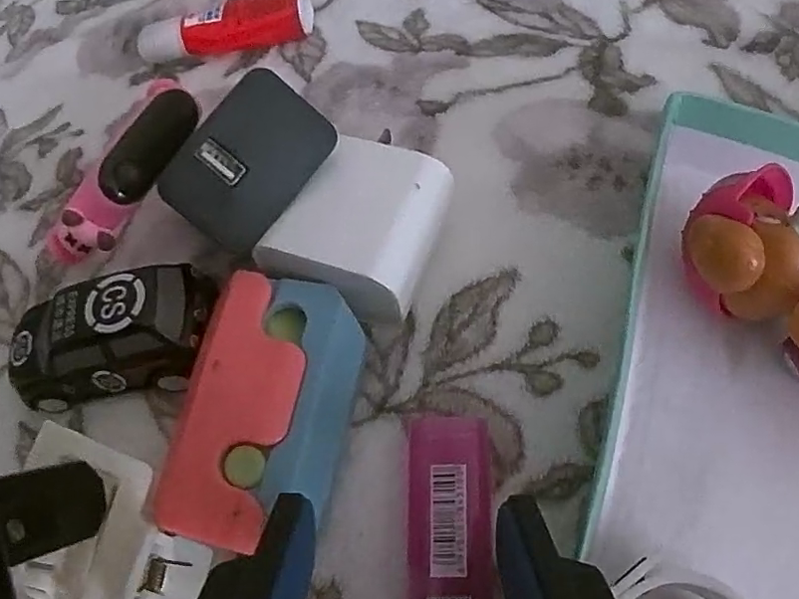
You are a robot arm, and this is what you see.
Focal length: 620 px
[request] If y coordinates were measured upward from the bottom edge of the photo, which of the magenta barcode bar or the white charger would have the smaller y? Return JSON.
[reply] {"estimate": "the magenta barcode bar"}
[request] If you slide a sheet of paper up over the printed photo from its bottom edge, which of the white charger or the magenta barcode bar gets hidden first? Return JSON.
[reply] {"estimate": "the magenta barcode bar"}
